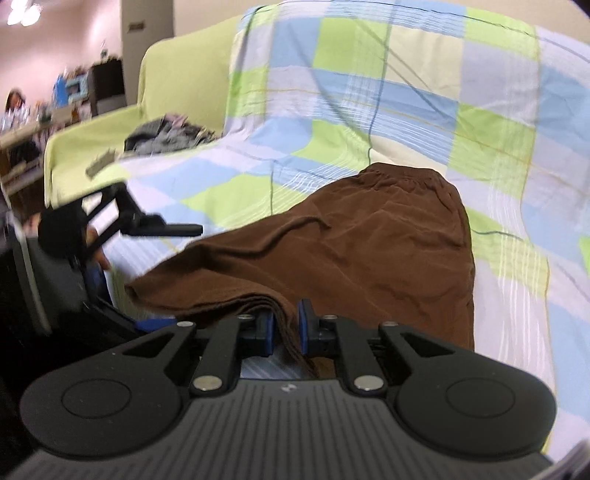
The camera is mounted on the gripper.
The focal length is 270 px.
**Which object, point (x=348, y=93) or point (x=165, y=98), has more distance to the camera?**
Given point (x=348, y=93) and point (x=165, y=98), the farther one from the lens is point (x=165, y=98).

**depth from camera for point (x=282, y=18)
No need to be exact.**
The estimated depth of point (x=282, y=18) from the camera is 538 mm.

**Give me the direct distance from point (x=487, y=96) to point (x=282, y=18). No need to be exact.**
Measured in 3D, the distance from point (x=487, y=96) to point (x=282, y=18) is 532 mm.

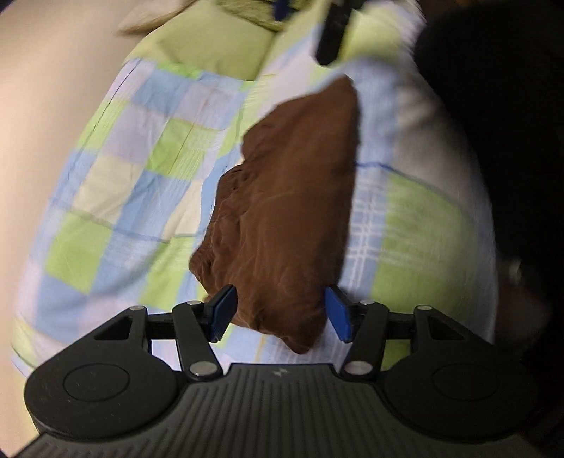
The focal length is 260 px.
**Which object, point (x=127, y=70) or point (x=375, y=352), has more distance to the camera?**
Given point (x=127, y=70) and point (x=375, y=352), the farther one from the lens is point (x=127, y=70).

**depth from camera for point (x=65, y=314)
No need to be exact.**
The estimated depth of point (x=65, y=314) from the camera is 429 mm.

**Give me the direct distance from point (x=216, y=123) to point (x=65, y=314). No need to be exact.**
Measured in 3D, the distance from point (x=216, y=123) to point (x=65, y=314) is 636 mm.

